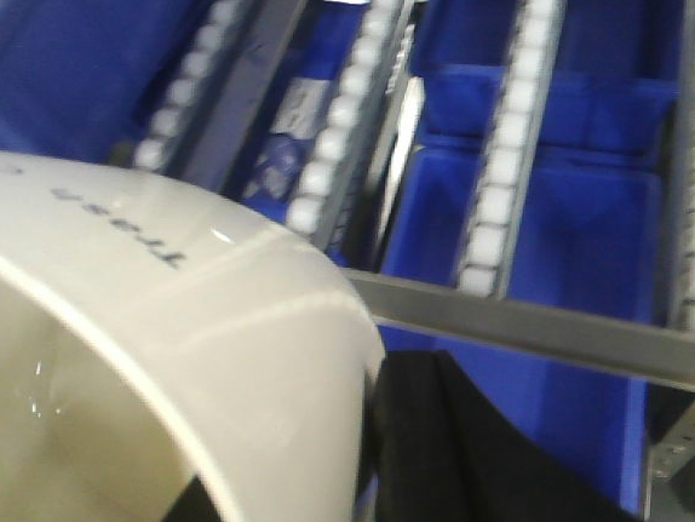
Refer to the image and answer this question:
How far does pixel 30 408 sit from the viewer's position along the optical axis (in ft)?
0.580

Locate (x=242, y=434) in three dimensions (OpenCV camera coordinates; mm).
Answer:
(-14, 22, 79)

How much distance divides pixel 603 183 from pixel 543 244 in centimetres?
14.6

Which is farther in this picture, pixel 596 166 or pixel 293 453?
pixel 596 166

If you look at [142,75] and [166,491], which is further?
[142,75]

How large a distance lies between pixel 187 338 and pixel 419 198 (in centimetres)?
92.6

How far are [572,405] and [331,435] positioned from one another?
924 millimetres

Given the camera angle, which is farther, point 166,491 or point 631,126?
point 631,126

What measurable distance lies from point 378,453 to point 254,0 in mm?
585

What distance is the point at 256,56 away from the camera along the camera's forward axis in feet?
1.879

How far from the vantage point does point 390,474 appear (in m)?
0.086

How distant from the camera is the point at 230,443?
0.249 feet

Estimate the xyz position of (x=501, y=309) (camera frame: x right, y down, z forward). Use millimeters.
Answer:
(110, 34, 429)

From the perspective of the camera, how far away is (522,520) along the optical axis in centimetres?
6.9

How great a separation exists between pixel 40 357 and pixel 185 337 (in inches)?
4.65

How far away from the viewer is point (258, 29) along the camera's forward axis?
1.918 ft

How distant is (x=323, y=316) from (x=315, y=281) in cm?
1.0

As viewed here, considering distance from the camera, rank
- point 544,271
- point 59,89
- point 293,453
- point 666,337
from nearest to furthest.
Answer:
point 293,453
point 666,337
point 59,89
point 544,271

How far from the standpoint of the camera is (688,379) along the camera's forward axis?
42.1 cm

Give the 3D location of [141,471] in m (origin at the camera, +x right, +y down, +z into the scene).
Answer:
(-0.060, 0.061, 0.179)

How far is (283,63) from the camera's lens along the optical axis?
0.575 metres

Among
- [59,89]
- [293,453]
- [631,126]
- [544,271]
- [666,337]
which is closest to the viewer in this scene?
[293,453]

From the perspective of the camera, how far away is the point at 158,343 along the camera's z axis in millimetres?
77
